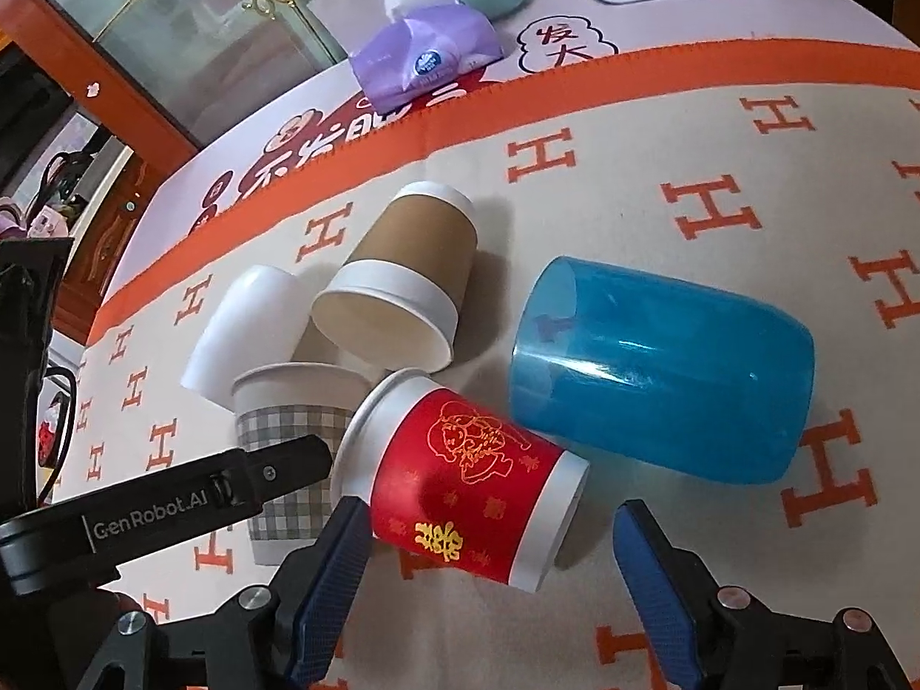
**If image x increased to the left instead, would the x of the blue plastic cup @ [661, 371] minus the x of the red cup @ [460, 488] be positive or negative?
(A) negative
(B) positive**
A

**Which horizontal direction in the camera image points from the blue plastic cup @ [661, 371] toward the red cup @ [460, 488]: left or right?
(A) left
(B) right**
A

